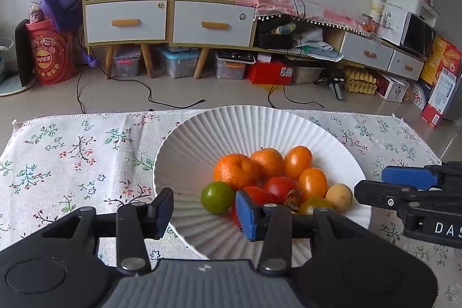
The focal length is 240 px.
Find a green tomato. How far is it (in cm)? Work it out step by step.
Pixel: (217, 197)
Edge pixels: (205, 187), (230, 209)
Size in the image = sqrt((230 - 205)^2 + (209 - 187)^2) = 33 px
Real size ≈ 2.6 cm
Depth = focal length * real size / size in the image = 240 * 2.6 / 33 = 18.9 cm
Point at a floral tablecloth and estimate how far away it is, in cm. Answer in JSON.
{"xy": [67, 157], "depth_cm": 25.2}
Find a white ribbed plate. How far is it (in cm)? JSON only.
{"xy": [243, 124], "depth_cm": 27.6}
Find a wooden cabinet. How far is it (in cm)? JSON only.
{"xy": [166, 15], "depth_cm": 91.2}
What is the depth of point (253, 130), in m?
0.276
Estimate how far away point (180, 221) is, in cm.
16.6
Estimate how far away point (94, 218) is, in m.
0.086
